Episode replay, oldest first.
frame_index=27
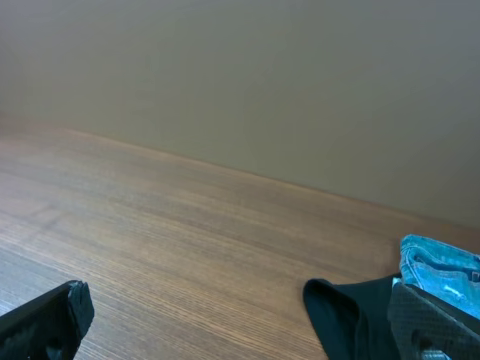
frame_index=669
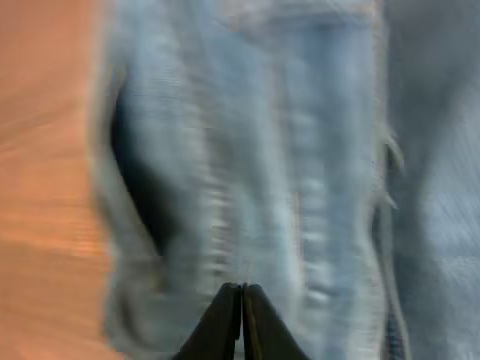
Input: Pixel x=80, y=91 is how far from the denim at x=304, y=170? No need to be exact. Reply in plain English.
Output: distance from the denim at x=304, y=170 to pixel x=80, y=91 is roughly 248 millimeters
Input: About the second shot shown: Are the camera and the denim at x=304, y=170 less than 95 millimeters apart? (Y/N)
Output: N.
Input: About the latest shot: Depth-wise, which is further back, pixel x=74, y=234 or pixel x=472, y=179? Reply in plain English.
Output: Checking pixel x=74, y=234 against pixel x=472, y=179, the farther from the camera turns out to be pixel x=74, y=234.
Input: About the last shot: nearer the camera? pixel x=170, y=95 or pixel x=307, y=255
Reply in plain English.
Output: Of pixel x=170, y=95 and pixel x=307, y=255, the camera is closer to pixel x=307, y=255.
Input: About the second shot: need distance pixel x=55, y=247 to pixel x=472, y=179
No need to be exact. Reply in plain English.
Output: The vector from pixel x=55, y=247 to pixel x=472, y=179 has a length of 372 millimeters.
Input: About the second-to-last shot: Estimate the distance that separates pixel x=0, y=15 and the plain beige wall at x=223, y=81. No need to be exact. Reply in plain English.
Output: Straight-line distance, pixel x=0, y=15 to the plain beige wall at x=223, y=81: 557 millimeters.
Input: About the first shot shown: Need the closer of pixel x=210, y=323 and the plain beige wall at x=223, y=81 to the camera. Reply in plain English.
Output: Looking at pixel x=210, y=323 and the plain beige wall at x=223, y=81, the camera sits closer to pixel x=210, y=323.
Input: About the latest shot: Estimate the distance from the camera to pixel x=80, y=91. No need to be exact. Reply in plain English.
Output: The depth of pixel x=80, y=91 is 320 millimeters.
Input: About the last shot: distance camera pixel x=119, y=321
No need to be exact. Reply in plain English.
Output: The camera depth at pixel x=119, y=321 is 290 millimeters.
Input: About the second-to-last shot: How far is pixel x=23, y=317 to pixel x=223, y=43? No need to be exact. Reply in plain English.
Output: The 3D distance between pixel x=23, y=317 and pixel x=223, y=43 comes to 586 millimeters.
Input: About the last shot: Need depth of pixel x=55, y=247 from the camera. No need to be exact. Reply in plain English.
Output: The depth of pixel x=55, y=247 is 348 millimeters.
